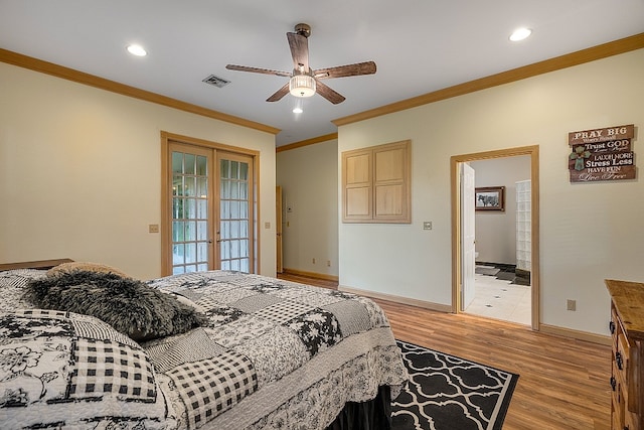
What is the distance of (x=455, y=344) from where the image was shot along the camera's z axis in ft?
9.36

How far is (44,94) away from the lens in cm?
302

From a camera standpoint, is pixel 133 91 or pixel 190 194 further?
pixel 190 194

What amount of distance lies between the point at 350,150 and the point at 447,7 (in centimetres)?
261

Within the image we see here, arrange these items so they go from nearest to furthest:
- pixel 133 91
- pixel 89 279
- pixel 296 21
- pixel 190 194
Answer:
pixel 89 279 → pixel 296 21 → pixel 133 91 → pixel 190 194

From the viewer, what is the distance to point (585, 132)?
2885mm

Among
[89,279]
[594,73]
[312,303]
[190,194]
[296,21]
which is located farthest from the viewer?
[190,194]

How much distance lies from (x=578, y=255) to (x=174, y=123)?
4927mm

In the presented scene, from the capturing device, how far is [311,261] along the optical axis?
20.6 ft

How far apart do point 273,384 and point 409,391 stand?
4.83 ft

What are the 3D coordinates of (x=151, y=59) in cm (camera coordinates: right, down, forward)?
(-170, -154, 296)

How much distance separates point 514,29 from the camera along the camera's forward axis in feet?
8.16

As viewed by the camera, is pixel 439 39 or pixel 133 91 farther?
pixel 133 91

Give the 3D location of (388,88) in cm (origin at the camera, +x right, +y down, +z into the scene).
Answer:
(82, -155, 363)

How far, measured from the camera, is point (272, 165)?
17.3ft

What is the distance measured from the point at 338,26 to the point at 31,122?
3118mm

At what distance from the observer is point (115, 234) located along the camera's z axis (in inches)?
136

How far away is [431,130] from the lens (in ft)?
12.9

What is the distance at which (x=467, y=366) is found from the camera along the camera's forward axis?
95.9 inches

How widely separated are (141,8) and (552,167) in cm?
397

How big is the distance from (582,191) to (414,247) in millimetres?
1852

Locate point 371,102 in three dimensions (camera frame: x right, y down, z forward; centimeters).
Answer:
(69, -155, 409)
